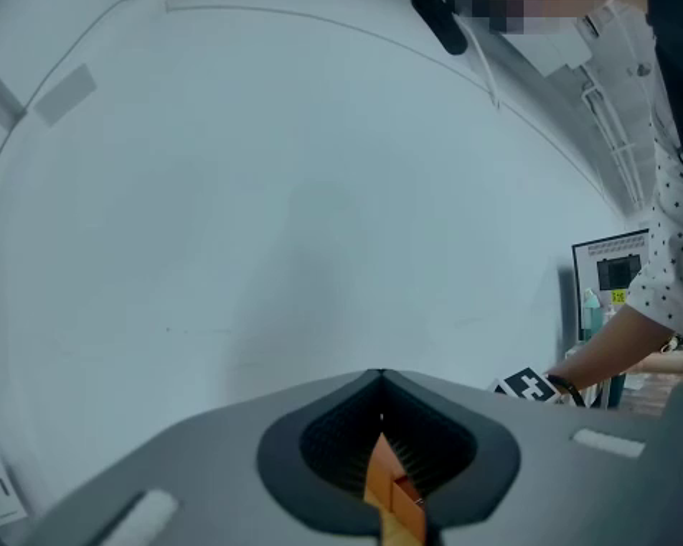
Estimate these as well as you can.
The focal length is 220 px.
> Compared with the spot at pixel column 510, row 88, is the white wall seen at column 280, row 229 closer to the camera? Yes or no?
yes
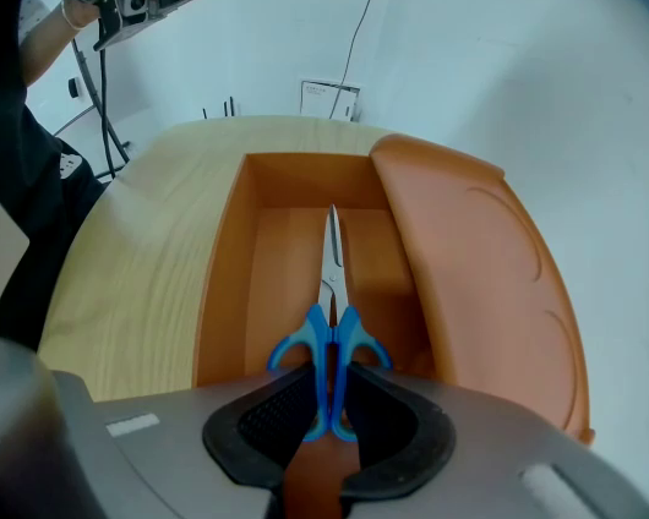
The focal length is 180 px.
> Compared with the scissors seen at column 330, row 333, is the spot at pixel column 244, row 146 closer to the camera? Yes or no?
no
